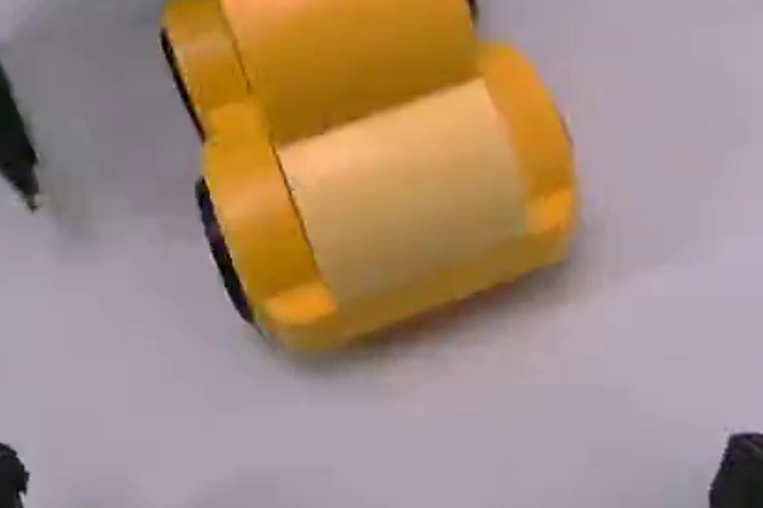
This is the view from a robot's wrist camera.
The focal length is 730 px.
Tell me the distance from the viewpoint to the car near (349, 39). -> 10.3 centimeters
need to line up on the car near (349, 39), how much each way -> 0.3 centimeters to the left; 5.0 centimeters up
